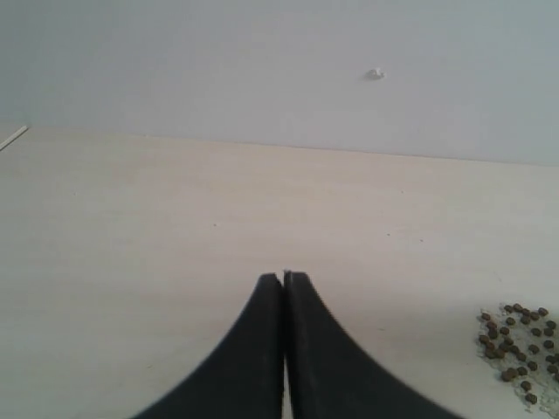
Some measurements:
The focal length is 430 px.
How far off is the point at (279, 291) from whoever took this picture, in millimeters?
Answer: 103
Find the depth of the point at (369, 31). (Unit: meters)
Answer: 0.581
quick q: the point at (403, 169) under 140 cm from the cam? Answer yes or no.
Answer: yes
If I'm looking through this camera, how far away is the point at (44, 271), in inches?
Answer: 15.9
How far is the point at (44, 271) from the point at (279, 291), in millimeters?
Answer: 375
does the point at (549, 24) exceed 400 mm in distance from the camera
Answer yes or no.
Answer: yes
